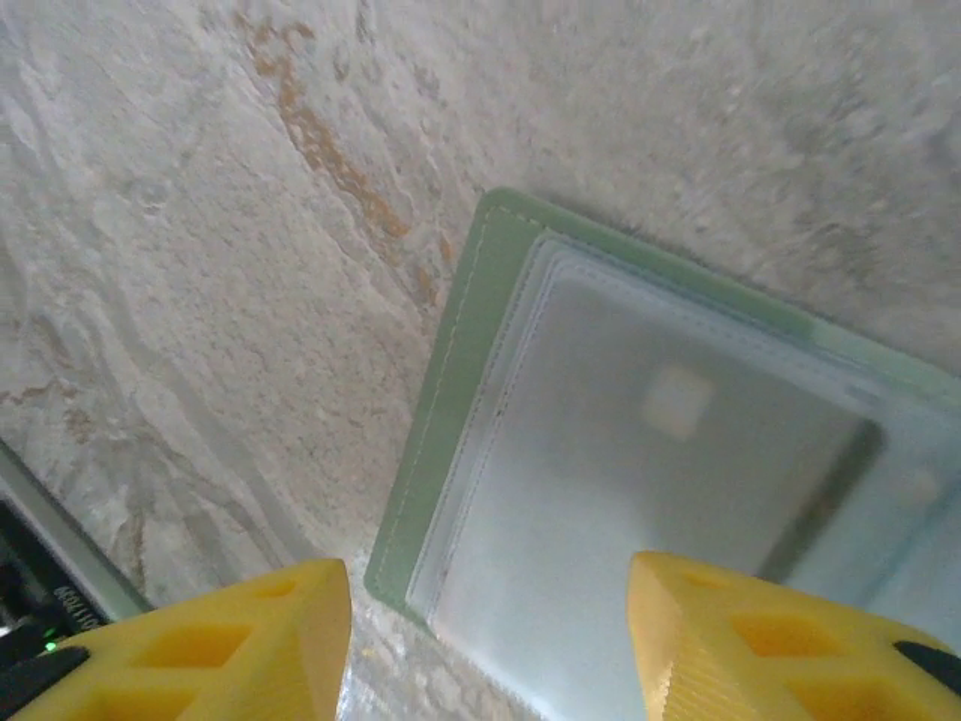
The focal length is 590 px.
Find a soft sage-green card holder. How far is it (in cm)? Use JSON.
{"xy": [625, 401], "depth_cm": 10.3}
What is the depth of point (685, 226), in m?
0.096
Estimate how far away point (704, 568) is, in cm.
8.3
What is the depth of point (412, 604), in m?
0.149
